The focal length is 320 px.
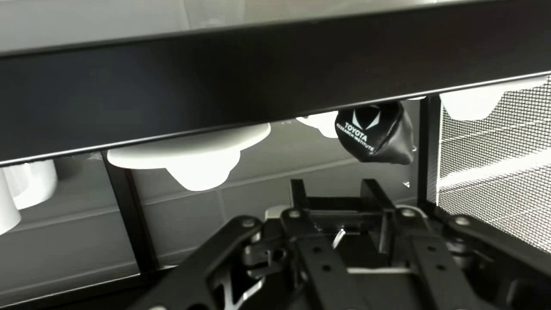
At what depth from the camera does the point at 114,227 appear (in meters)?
0.502

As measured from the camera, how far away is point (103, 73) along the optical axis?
0.145 m

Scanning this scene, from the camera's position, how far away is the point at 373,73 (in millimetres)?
173

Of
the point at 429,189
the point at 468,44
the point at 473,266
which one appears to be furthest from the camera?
the point at 429,189

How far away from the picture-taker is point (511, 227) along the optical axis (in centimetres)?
66.3

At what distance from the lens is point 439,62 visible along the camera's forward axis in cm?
18.0

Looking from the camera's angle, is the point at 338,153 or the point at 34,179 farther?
the point at 338,153

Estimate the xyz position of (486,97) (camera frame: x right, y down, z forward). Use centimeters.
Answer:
(18.9, -5.4, 28.6)

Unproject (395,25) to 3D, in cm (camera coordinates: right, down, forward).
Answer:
(6.3, -7.0, 16.8)

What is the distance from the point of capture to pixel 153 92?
152mm

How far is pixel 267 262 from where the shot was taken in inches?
4.75

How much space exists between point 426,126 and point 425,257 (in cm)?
51.6

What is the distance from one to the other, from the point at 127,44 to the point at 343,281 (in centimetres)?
13.4

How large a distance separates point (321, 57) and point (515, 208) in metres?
0.689

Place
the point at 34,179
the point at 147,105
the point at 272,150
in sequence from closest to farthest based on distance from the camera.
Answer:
the point at 147,105 → the point at 34,179 → the point at 272,150

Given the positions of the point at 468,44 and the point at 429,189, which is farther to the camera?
the point at 429,189

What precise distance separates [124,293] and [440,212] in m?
0.569

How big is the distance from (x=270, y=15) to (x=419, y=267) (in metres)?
0.434

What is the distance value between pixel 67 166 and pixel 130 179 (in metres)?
0.087

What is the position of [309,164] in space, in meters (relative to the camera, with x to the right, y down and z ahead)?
(0.056, 0.014, 0.546)

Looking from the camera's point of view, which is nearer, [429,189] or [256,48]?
[256,48]

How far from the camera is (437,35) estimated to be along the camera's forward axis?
0.175 metres

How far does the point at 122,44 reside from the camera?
143 millimetres
